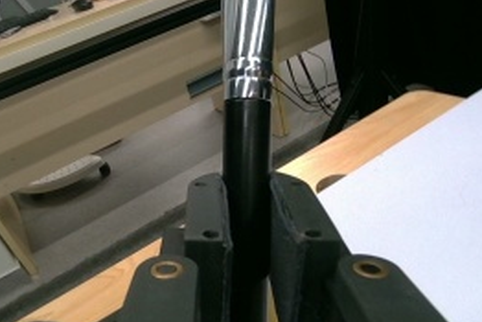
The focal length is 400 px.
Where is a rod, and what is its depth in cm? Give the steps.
Location: (251, 4)
Endpoints: (225, 182), (267, 182)
Size in pixels = 267 - 225 = 42 px
Actual size ≈ 1.0 cm
Distance = focal length · actual size / size in pixels = 400 · 1.0 / 42 = 9.5 cm
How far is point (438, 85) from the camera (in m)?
1.328
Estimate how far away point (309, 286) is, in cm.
7.6
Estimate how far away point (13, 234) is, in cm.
142.8
